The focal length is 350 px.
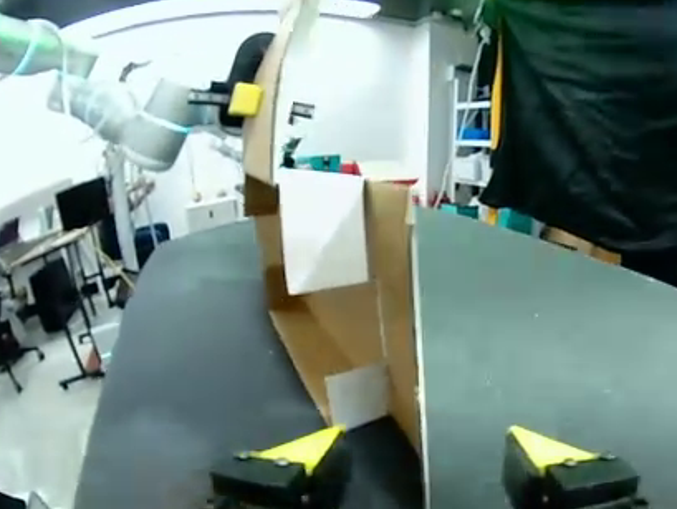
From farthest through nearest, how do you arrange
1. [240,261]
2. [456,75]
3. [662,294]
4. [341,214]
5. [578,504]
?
1. [456,75]
2. [240,261]
3. [662,294]
4. [341,214]
5. [578,504]

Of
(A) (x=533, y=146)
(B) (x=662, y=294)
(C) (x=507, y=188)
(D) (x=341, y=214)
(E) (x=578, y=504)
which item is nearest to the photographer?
(E) (x=578, y=504)

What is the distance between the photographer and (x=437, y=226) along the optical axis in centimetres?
69.8

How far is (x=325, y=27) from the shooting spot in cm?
301.1

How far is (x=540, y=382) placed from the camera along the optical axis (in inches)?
7.89

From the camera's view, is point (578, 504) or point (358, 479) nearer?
point (578, 504)

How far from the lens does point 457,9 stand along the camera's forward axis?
10.388 feet

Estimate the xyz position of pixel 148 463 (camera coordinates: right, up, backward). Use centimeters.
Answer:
(-12.5, -11.6, -16.0)

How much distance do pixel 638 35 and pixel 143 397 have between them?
3.480ft

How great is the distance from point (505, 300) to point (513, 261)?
0.159 metres

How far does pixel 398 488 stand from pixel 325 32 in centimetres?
374.0

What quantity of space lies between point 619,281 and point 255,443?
487mm

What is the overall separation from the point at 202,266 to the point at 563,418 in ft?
1.695

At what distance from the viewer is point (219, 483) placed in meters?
0.067

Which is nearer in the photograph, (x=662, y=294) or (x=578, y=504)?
(x=578, y=504)

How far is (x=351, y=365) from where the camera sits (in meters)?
0.247

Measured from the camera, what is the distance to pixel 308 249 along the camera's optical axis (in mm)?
143

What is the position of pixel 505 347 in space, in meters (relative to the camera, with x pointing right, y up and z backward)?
(0.134, -0.074, -0.249)

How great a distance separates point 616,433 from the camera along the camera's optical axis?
0.137 meters

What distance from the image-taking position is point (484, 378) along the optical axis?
0.215 m

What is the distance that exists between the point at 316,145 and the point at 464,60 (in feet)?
6.652

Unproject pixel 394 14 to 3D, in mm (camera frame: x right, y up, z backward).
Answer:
(430, 2705, -3181)
